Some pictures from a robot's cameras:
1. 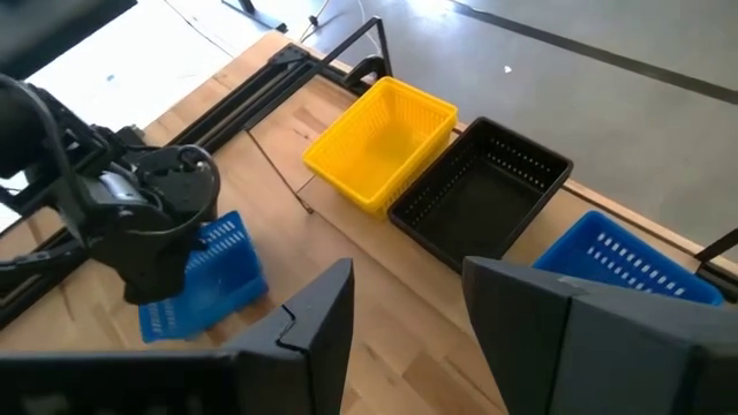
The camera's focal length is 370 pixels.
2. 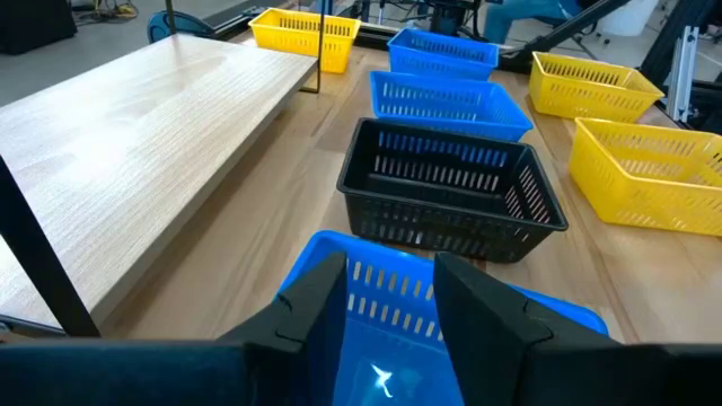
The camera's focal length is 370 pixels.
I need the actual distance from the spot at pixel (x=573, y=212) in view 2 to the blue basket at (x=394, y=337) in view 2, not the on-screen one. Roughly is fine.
Approximately 23 cm.
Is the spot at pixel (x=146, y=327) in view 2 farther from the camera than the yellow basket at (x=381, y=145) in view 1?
No.
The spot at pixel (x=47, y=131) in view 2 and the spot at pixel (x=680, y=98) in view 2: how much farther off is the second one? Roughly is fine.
Approximately 30 cm.
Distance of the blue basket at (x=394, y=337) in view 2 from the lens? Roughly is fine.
Approximately 22 cm.
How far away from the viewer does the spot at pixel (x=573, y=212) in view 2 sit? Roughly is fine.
Approximately 35 cm.
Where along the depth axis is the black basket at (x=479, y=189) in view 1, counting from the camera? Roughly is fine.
Approximately 46 cm.
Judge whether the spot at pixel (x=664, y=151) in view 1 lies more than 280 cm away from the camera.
No.
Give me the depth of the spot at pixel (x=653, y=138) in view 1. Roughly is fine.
Approximately 145 cm.
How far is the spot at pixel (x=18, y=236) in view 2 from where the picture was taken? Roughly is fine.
Approximately 13 cm.
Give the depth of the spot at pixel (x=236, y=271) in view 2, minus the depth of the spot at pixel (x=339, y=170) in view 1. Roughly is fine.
-29 cm.
